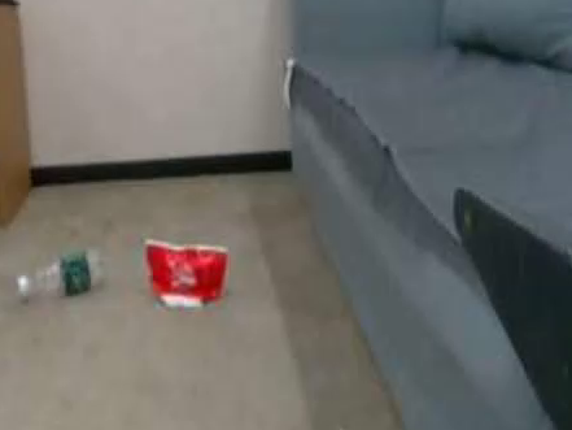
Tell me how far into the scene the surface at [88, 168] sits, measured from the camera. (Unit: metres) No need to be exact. It's roughly 1.94 metres from the lens.
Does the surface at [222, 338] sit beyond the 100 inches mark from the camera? Nope.
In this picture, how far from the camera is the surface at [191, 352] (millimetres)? Maybe 1105 millimetres.
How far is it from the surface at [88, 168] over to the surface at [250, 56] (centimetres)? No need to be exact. They're about 57 centimetres apart.
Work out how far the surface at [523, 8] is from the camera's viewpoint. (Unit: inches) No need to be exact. Close to 54 inches.
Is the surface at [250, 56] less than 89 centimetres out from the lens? Nope.
